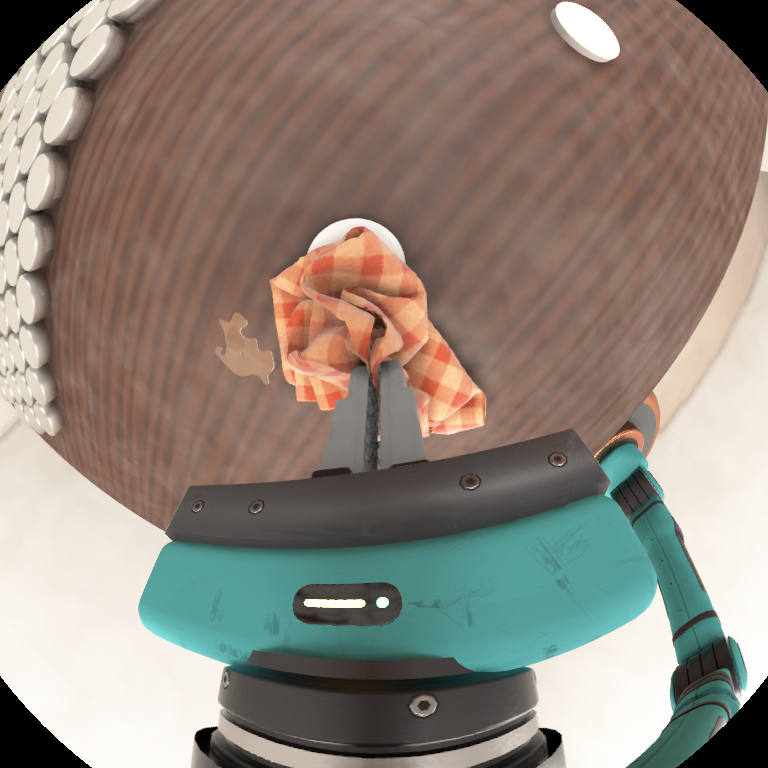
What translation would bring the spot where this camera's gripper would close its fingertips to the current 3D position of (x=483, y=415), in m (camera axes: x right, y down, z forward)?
(0.090, 0.030, 0.092)

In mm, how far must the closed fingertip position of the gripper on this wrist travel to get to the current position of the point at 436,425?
109

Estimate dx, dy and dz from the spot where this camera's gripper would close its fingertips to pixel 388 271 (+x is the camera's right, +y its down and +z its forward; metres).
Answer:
(0.005, -0.063, 0.008)

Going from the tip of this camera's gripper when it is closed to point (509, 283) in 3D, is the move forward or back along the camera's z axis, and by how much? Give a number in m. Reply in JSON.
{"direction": "forward", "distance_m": 0.046}

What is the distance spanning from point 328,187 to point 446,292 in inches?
4.48

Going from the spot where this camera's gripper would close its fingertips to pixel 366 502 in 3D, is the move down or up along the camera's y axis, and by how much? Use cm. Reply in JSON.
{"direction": "down", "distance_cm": 2.8}

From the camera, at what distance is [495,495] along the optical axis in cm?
5.2

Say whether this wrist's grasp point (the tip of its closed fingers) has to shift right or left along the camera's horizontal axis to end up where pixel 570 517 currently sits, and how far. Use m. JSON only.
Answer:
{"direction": "right", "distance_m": 0.037}

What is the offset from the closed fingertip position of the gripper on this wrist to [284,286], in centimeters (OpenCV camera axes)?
(-6.6, -6.5, 3.3)

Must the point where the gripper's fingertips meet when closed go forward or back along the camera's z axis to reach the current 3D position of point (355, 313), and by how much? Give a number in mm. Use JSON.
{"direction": "back", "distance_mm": 19}

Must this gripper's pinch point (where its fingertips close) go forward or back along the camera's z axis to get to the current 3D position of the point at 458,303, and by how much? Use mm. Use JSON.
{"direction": "forward", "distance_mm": 55}

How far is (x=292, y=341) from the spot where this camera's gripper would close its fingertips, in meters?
0.067

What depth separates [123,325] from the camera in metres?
0.204

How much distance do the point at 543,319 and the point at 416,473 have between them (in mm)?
209

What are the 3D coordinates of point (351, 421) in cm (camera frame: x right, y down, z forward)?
(-1.2, 1.4, 10.7)

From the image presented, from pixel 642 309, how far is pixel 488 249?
0.184m

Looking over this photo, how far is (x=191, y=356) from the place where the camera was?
0.738 ft

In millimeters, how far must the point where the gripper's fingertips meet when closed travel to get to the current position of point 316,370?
36

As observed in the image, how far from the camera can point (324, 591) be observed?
4.0 centimetres

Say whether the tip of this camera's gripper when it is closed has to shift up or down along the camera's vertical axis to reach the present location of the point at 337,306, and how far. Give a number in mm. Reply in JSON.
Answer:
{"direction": "up", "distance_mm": 35}
